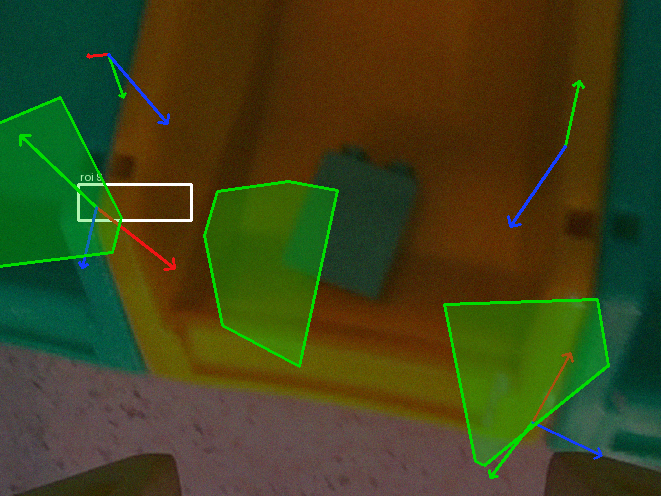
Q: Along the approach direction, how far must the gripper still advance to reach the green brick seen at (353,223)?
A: 12.2 cm.
